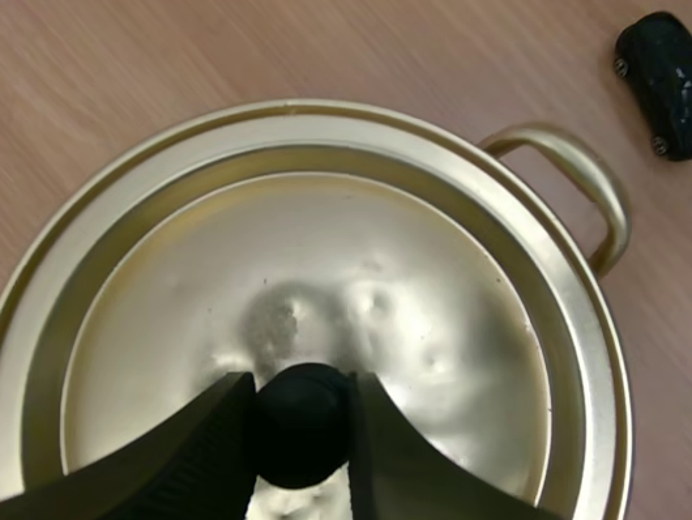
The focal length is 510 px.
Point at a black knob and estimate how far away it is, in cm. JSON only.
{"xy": [302, 429], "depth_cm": 11.4}
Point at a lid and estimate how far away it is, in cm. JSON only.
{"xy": [323, 267], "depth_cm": 14.9}
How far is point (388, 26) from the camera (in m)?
0.243
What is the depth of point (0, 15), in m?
0.236
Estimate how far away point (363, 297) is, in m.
0.149
